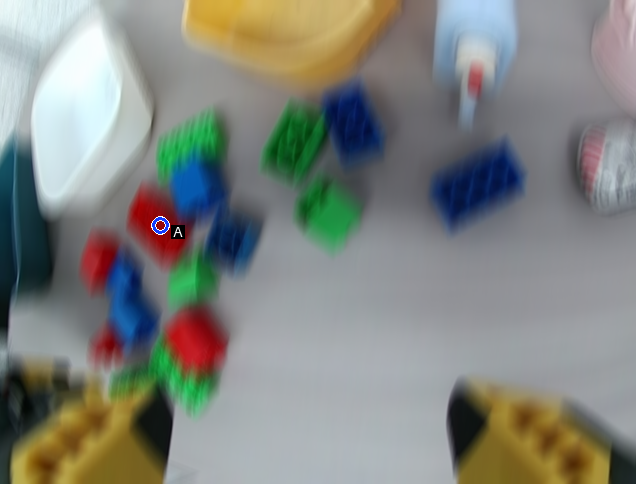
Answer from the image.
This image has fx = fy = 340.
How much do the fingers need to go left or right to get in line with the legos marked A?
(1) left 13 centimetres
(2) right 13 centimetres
1
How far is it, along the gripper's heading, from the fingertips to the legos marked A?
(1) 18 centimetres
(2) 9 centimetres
1
